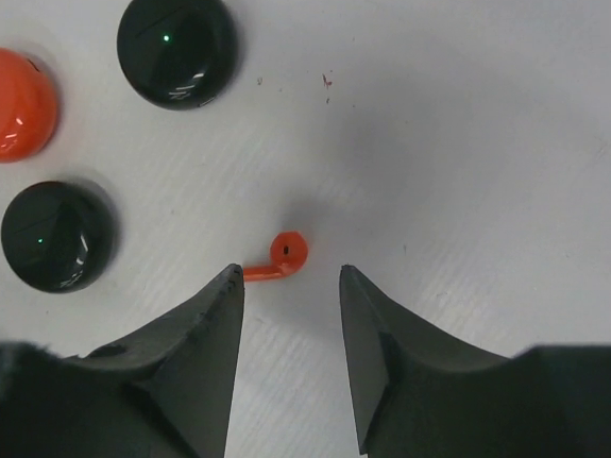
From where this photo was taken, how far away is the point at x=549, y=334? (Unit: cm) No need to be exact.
approximately 16 cm
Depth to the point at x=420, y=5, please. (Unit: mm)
approximately 158 mm
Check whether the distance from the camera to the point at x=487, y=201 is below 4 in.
no
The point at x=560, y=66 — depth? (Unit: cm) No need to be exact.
approximately 15 cm
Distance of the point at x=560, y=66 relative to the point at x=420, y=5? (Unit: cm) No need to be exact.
approximately 6 cm
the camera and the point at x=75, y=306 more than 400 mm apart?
no
